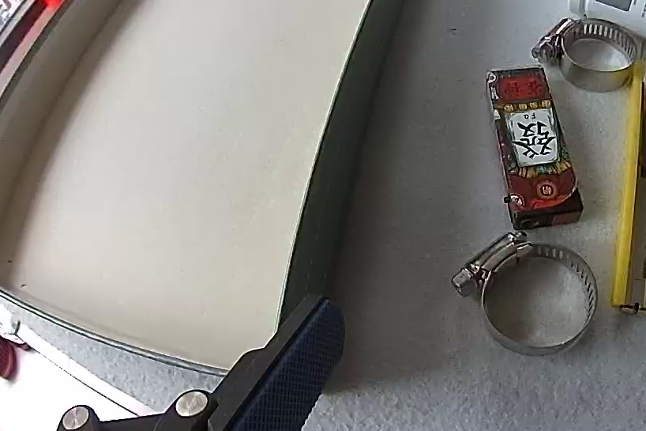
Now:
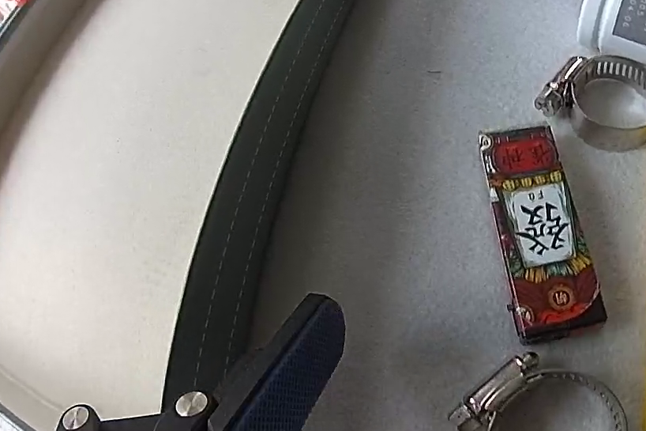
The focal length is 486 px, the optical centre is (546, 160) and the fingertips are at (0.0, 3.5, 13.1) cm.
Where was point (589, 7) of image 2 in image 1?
out of view
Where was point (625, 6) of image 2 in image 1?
out of view
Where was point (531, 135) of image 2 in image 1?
[528, 73]
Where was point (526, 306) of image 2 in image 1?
[518, 194]
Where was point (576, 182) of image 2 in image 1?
[563, 111]
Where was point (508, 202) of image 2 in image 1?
[508, 119]
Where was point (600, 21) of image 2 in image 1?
out of view
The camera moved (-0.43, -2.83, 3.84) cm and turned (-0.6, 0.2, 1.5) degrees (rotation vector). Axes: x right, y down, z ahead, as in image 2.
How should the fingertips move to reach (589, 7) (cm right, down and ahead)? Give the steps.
Same point in image 1: out of view, so can't triangulate
Estimated depth ≈ 16.6 cm
Right of the camera ≈ 1.5 cm
Down from the camera ≈ -5.4 cm
From the fingertips = (right, down, depth) - fingertips = (1.5, -5.4, 16.6) - (0.0, 3.5, 13.1) = (1.5, -8.9, 3.5) cm
Between the fingers? no
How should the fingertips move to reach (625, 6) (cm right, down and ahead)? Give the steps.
Same point in image 1: out of view, so can't triangulate
Estimated depth ≈ 16.2 cm
Right of the camera ≈ 2.8 cm
Down from the camera ≈ -5.3 cm
From the fingertips = (right, down, depth) - fingertips = (2.8, -5.3, 16.2) - (0.0, 3.5, 13.1) = (2.8, -8.8, 3.1) cm
Between the fingers? no
